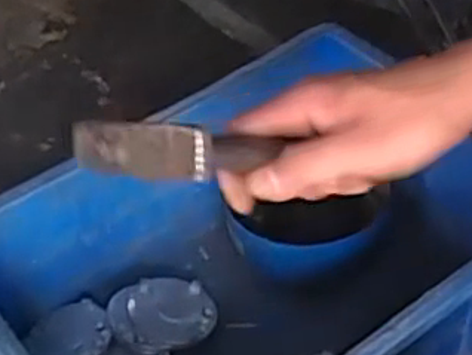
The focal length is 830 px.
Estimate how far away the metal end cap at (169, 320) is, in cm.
69.5
